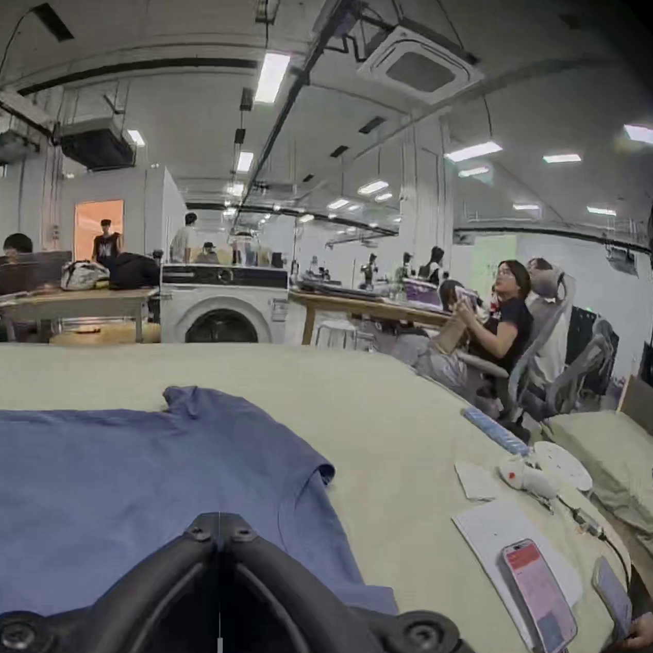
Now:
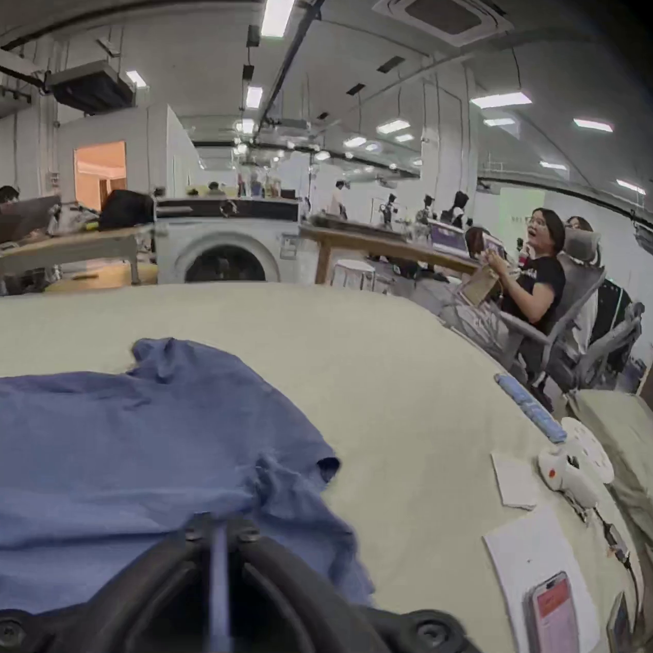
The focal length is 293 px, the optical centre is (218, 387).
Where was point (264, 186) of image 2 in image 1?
[257, 255]
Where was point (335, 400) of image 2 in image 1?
[326, 433]
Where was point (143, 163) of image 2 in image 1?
[139, 223]
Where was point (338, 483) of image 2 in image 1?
[334, 487]
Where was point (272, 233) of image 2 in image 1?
[265, 298]
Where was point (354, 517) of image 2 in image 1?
[348, 508]
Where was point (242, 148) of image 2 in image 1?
[231, 211]
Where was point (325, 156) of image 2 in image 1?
[310, 218]
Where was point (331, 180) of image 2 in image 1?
[315, 242]
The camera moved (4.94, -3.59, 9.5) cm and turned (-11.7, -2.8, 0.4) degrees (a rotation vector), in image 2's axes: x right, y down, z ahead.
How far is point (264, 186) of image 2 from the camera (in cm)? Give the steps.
Match in image 1: (257, 255)
Lens distortion: too large to triangulate
Depth by eye ≈ 104.6 cm
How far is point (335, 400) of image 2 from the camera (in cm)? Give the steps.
Match in image 1: (326, 433)
Lens distortion: too large to triangulate
Depth by eye ≈ 36.4 cm
